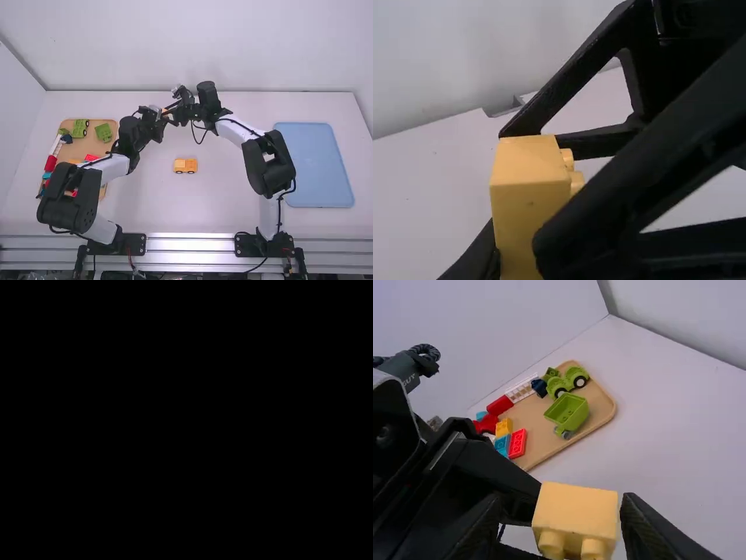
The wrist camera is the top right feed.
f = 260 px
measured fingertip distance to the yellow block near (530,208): 3.2 cm
